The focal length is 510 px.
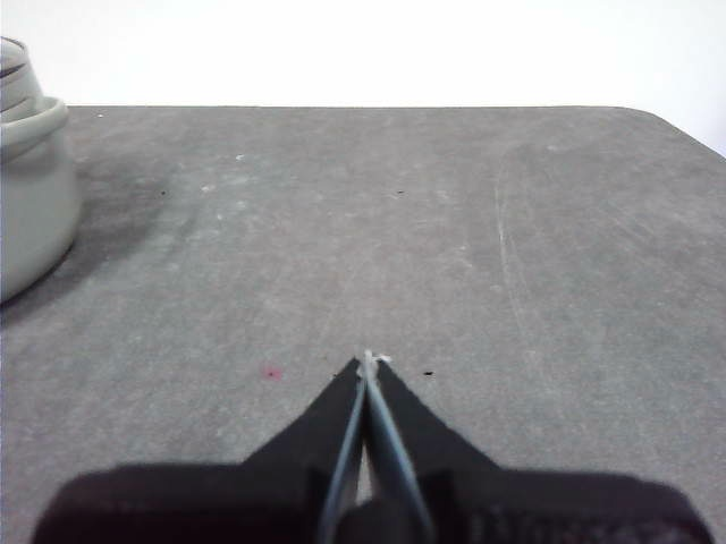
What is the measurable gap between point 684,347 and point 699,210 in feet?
0.70

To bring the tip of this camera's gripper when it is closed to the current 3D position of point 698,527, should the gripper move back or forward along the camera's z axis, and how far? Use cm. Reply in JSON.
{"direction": "back", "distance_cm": 8.0}

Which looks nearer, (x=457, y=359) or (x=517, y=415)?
(x=517, y=415)

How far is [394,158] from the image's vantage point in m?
0.57

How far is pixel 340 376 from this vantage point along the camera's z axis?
0.367 ft

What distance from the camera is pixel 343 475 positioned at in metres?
0.09

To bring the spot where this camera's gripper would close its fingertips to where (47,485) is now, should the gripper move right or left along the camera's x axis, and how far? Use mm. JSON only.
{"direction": "left", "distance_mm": 147}

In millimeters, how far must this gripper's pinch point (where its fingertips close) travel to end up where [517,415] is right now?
163

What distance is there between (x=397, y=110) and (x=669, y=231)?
410 millimetres

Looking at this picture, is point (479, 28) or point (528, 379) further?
point (479, 28)

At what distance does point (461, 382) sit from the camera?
288mm

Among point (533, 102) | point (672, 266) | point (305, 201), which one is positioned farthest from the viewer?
point (533, 102)

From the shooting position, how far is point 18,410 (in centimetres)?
26.6

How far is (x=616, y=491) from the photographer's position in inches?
2.18

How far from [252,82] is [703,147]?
0.57m

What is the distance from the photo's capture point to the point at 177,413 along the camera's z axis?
267mm

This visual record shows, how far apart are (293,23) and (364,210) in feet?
1.13

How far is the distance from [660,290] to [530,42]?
451 millimetres

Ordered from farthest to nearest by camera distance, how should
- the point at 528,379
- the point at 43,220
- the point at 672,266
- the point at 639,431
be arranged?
the point at 672,266, the point at 43,220, the point at 528,379, the point at 639,431

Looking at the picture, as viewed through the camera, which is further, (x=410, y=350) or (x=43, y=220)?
(x=43, y=220)

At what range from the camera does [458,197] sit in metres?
0.49

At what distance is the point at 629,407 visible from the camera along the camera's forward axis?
27.4 cm

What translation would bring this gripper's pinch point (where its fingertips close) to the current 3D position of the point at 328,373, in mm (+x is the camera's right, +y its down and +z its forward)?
(-25, 33, 158)

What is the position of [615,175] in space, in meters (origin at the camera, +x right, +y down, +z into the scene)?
(0.252, -0.099, 0.533)

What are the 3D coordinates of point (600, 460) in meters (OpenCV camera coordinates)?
(0.110, 0.091, 0.246)

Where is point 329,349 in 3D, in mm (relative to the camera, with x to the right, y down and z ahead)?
(-26, 48, 308)

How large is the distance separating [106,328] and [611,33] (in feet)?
2.27
